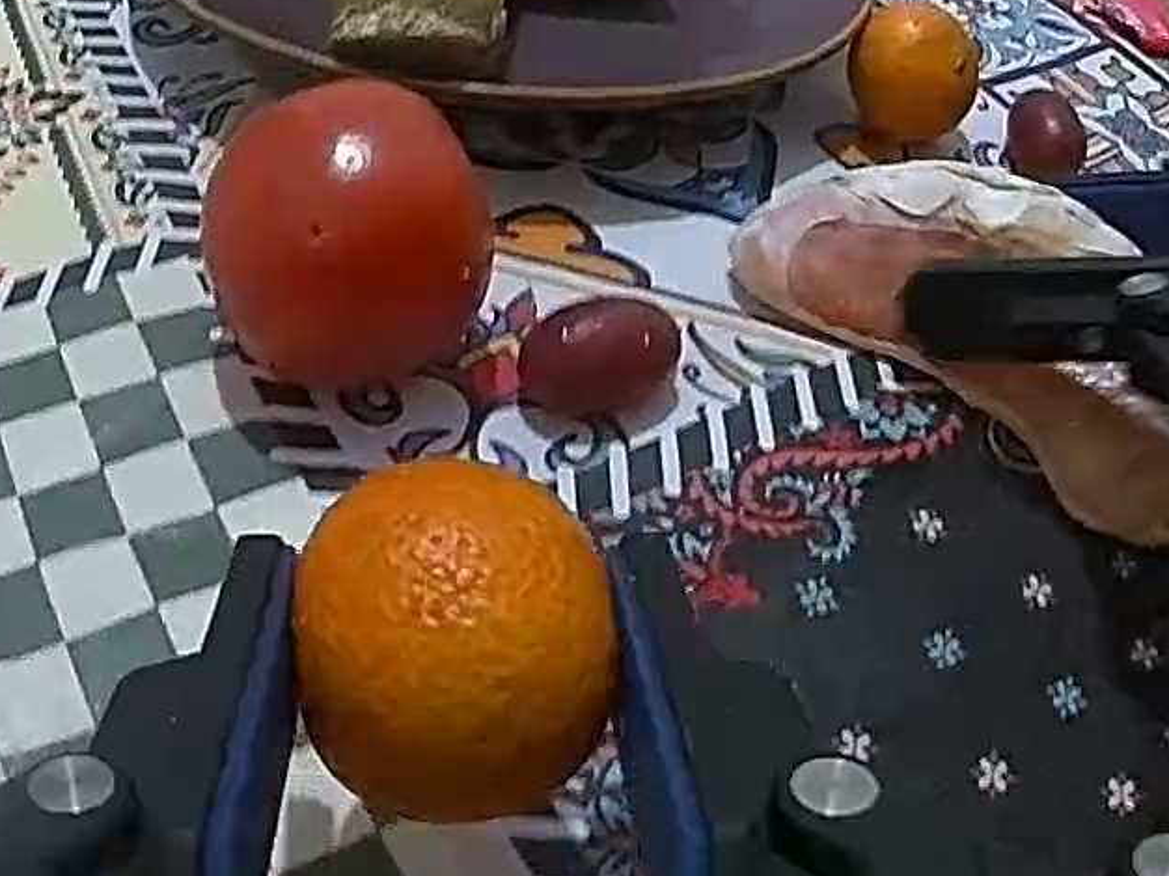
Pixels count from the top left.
Q1. If a ripple spread out evenly in all directions from the camera, which object would it pass second, the small orange at (x=452, y=604) or the tomato at (x=347, y=209)?
(A) the small orange (B) the tomato
A1. B

Q2. If this image were split down the middle into two tiles, which tile would lack the tomato at (x=347, y=209), right or left?
(A) right (B) left
A2. A

